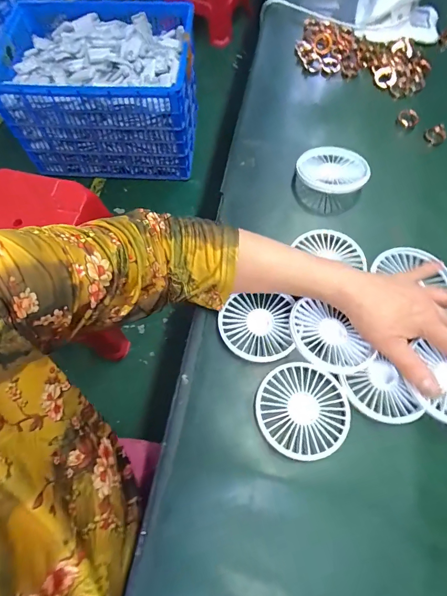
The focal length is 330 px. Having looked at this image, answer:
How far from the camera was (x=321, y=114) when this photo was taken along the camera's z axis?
503mm

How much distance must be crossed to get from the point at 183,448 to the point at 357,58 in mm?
619

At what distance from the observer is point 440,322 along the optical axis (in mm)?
319

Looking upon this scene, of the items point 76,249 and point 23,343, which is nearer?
point 23,343

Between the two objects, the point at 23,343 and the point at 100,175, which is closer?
the point at 23,343

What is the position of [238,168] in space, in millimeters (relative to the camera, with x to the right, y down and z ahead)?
(20, -182, 461)

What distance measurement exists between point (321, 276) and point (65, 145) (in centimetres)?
117.8

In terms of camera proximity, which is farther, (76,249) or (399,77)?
(399,77)

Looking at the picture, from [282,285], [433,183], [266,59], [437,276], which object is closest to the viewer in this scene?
[282,285]

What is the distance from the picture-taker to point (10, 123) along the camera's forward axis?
3.368 ft

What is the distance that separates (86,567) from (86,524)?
2.6 cm

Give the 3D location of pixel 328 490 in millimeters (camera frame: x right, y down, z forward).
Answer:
(98, 181, 318)

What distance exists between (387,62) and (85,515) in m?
0.696

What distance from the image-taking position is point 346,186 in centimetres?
41.1

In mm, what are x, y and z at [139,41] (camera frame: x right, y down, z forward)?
(-288, -873, 1094)

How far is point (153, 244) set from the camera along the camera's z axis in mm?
311

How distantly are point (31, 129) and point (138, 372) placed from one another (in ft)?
2.883

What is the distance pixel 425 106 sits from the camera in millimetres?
487

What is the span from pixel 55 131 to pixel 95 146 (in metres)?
0.133

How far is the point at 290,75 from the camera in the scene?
1.696 ft

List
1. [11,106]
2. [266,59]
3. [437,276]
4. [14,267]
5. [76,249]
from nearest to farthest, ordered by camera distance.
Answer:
1. [14,267]
2. [76,249]
3. [437,276]
4. [266,59]
5. [11,106]

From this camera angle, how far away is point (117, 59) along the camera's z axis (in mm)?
1035

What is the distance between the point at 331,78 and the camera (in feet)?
1.709
